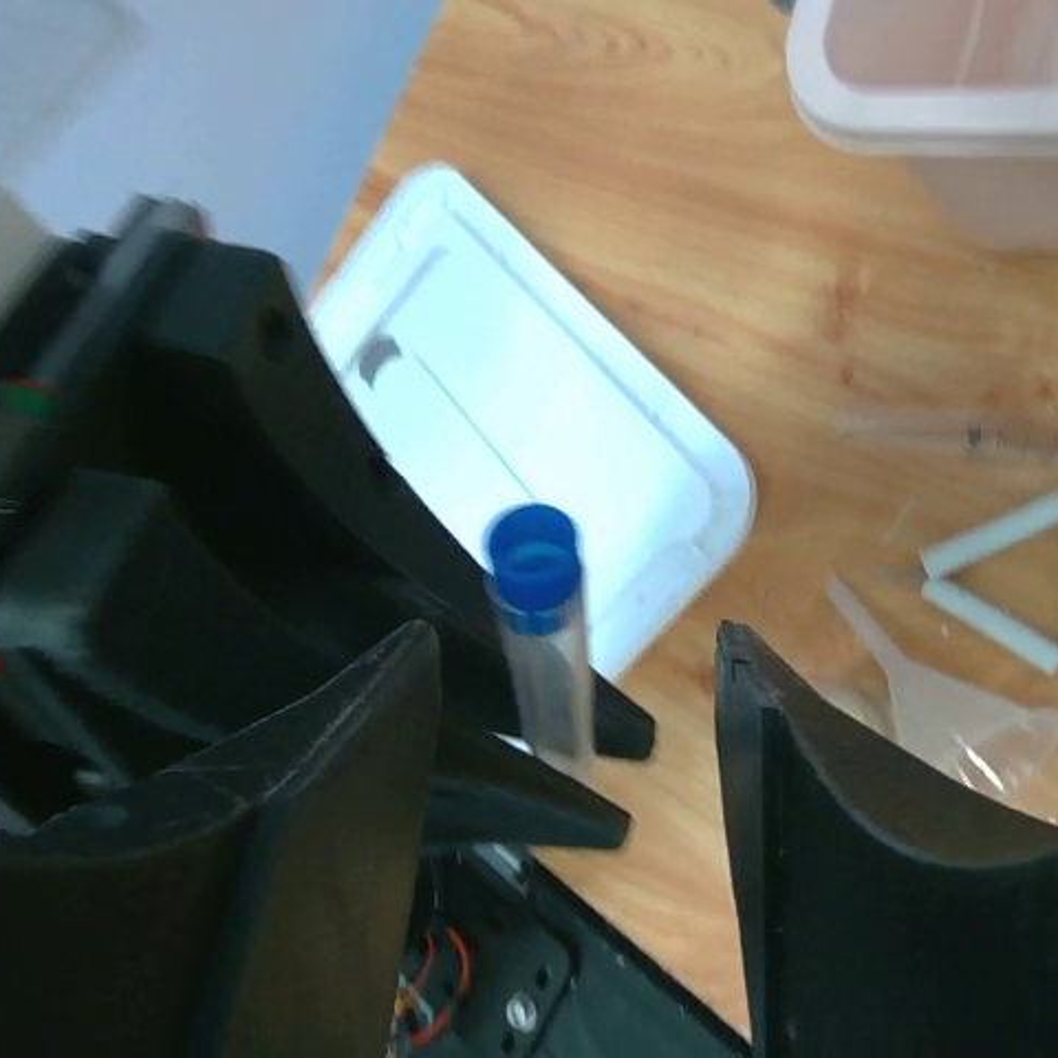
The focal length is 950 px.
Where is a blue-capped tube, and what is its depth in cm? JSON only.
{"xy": [536, 583], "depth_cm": 12.3}
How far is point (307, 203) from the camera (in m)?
0.60
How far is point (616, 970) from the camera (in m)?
0.41
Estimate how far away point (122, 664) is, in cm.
10.4
